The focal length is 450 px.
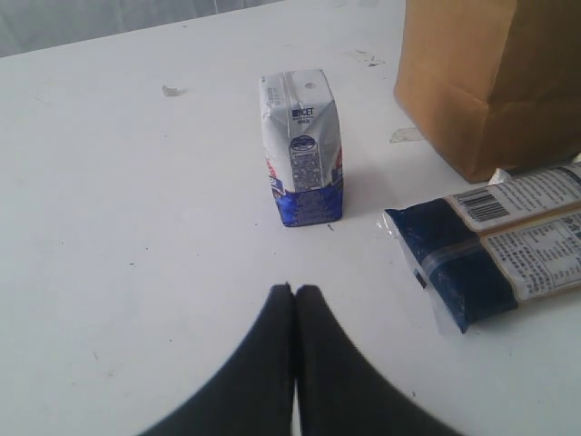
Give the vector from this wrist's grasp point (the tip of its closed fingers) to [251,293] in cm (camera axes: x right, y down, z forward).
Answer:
(-2.7, 3.1, 17.0)

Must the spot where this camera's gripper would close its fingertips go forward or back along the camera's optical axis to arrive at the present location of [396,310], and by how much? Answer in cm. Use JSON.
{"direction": "forward", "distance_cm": 15.0}

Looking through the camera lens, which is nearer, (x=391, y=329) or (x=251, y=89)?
(x=391, y=329)

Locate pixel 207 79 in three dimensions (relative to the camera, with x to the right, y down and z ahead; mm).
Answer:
(-96, -136, 518)

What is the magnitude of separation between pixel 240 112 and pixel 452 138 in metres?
0.212

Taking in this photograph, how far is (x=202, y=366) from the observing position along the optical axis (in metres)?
0.256

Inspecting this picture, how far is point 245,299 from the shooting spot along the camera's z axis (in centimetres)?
28.7

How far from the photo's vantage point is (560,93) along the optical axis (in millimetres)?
297

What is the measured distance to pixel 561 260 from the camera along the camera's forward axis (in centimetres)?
25.7

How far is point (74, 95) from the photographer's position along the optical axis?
519 mm

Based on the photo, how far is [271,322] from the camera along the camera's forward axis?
0.094m

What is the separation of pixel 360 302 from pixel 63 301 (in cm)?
19.6

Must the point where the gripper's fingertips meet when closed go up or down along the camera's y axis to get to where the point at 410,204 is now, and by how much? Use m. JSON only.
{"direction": "up", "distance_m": 0.026}

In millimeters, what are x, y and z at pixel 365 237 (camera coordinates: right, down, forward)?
(53, 28, 315)

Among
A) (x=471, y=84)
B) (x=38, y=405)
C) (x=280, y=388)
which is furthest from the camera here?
(x=471, y=84)

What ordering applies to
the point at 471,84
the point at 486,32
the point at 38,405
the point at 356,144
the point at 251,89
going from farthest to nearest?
1. the point at 251,89
2. the point at 356,144
3. the point at 471,84
4. the point at 486,32
5. the point at 38,405

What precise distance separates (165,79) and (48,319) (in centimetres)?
32.0

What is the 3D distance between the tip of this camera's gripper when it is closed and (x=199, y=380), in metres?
0.157

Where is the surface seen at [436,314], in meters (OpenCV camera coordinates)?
(0.086, 0.069, 0.264)

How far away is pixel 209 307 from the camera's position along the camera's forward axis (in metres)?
0.285

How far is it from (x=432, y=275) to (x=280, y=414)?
0.223 m

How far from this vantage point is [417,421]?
0.062 m

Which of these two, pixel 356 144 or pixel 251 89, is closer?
pixel 356 144

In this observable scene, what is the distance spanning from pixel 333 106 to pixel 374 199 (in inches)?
3.97

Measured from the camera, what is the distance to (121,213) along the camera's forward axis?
0.359 meters

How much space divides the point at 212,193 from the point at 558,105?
0.850 feet

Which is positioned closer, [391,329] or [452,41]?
[391,329]
